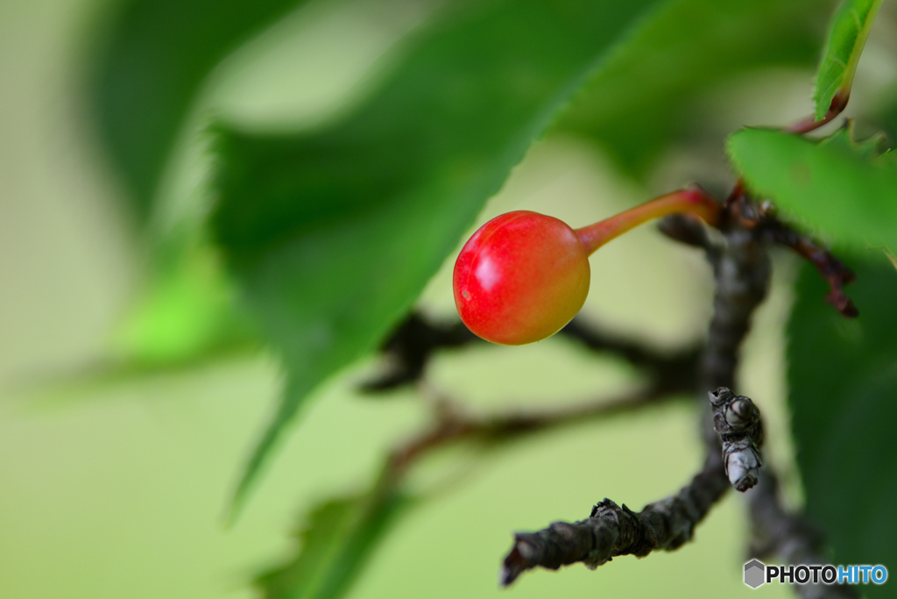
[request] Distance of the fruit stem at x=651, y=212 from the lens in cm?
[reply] 8.8 cm.
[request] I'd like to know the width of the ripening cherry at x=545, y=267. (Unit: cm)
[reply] 0.9 cm.
